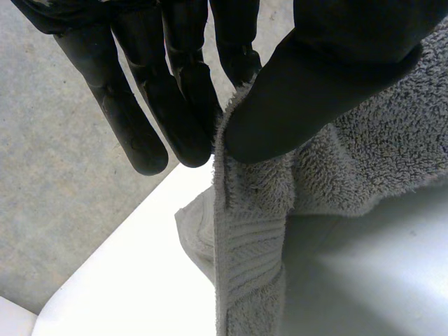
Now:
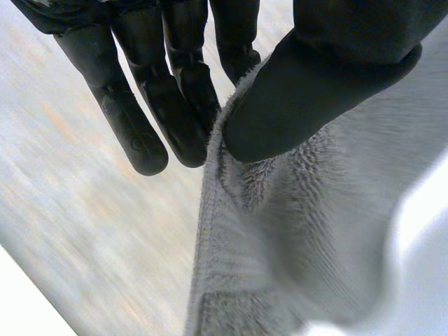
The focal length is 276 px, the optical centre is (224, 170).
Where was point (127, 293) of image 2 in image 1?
out of view
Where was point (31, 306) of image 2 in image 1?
out of view
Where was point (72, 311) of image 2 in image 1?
out of view
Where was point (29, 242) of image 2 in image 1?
out of view
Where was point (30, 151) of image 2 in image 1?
out of view
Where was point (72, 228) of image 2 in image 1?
out of view
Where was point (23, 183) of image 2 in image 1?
out of view
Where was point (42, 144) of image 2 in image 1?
out of view
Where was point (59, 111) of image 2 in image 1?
out of view
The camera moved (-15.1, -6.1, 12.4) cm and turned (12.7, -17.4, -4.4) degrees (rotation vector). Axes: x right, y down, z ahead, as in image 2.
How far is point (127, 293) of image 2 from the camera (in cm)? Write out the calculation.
Match in image 1: out of view, so can't triangulate
Depth by eye: about 54.2 cm
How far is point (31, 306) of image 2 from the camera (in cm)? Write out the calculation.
Match in image 1: out of view, so can't triangulate
Depth by eye: about 51.2 cm
